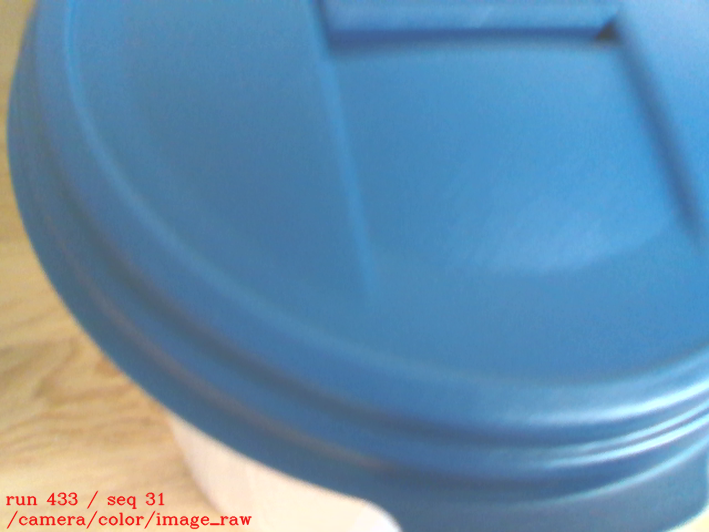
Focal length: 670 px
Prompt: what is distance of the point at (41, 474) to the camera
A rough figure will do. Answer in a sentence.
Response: The point at (41, 474) sits about 25 cm away.

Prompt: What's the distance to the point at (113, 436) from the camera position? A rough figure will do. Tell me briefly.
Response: Somewhere near 26 cm.

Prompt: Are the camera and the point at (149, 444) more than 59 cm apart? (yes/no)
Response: no

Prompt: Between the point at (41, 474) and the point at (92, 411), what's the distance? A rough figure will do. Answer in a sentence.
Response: I get 3 cm.

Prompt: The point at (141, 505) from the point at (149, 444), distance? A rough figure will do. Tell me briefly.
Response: About 2 cm, straight-line.

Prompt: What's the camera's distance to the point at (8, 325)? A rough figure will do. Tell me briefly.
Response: Maybe 27 cm.

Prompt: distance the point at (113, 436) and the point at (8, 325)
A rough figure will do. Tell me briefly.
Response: 6 cm or so.

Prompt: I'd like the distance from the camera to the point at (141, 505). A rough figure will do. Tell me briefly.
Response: Somewhere near 25 cm.

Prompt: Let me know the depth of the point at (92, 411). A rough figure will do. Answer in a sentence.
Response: The point at (92, 411) sits about 27 cm away.

